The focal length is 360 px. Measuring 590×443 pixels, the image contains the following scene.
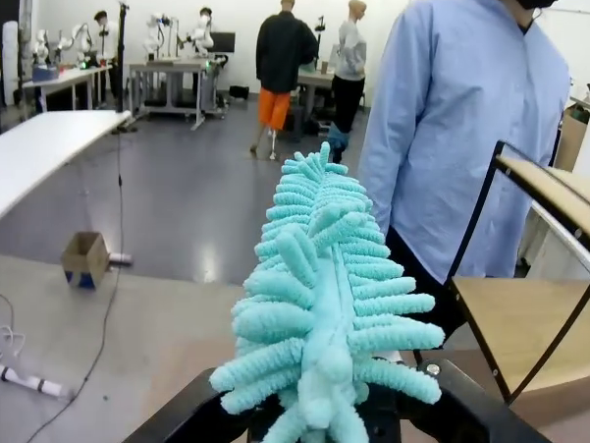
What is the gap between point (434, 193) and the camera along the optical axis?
25.98 inches

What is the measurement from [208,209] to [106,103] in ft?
11.072

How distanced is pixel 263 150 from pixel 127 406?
286.8 cm

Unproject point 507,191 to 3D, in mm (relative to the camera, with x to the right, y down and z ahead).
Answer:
(427, -62, 628)

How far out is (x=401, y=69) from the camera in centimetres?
59.9

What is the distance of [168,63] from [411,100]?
147.39 inches

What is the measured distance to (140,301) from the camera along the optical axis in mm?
1685

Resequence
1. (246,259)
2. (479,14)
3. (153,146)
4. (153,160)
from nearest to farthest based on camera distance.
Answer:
(479,14)
(246,259)
(153,160)
(153,146)

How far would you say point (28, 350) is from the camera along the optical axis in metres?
1.257

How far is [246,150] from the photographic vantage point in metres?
3.610

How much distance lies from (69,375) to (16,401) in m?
0.298

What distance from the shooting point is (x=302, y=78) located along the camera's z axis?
3654 millimetres

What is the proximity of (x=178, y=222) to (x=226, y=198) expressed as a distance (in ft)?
1.561

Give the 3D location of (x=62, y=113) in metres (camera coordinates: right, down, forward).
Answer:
(-1.261, -0.585, 1.578)

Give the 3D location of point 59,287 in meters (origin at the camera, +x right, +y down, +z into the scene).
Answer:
(-1.302, 0.362, 1.643)

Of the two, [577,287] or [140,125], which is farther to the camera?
[140,125]

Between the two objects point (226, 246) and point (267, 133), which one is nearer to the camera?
point (226, 246)

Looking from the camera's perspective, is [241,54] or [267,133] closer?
[267,133]

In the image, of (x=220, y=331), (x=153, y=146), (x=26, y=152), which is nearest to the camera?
(x=26, y=152)

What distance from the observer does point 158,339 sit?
59.09 inches

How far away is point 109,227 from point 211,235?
2.375 feet

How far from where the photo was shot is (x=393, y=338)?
0.092 meters

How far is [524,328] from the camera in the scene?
0.368 metres
